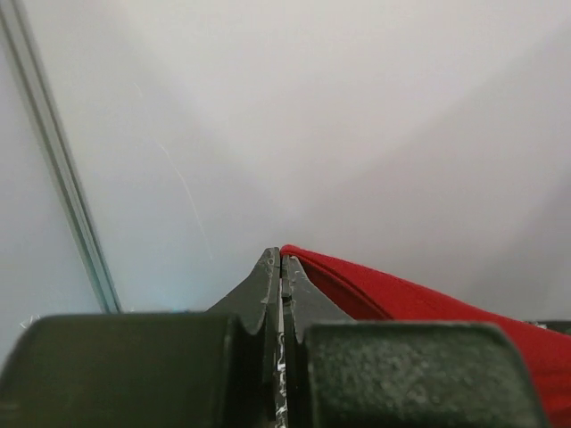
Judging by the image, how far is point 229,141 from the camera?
0.61 metres

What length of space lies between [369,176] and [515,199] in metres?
0.31

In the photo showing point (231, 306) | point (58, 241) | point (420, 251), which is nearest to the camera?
point (231, 306)

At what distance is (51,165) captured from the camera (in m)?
0.58

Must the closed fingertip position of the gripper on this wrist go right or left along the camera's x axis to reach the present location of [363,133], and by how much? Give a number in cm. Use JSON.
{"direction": "right", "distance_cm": 13.6}

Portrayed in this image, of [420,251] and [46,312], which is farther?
[420,251]

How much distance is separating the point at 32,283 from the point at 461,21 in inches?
30.62

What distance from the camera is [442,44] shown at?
1.782ft

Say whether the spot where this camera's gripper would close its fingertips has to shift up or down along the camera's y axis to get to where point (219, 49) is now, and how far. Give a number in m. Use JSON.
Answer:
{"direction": "up", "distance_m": 0.278}

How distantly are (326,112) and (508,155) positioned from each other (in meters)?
0.35

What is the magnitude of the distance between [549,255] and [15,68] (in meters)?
1.06

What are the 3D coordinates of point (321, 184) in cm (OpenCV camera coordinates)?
(6.5, -6.2, 65.4)

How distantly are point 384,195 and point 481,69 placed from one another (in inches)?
10.35

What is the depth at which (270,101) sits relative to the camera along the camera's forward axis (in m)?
0.57

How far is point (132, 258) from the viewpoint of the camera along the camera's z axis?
720mm

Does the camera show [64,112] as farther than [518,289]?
No

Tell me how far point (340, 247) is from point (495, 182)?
1.070 ft

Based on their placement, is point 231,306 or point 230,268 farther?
point 230,268

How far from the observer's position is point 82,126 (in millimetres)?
579

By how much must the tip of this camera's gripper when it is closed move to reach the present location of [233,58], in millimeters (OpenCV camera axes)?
(-82, -268, 391)

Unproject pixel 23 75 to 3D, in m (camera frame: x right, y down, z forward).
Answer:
(-0.388, -0.210, 0.507)

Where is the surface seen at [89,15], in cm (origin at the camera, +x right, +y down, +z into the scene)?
(-28.8, -29.5, 50.2)

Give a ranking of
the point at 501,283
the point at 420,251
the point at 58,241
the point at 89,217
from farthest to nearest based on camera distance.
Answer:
the point at 501,283, the point at 420,251, the point at 89,217, the point at 58,241

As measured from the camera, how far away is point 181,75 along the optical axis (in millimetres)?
549

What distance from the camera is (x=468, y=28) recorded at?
53.4cm

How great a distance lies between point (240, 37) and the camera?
52.7cm

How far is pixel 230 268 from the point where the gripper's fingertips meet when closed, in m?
0.61
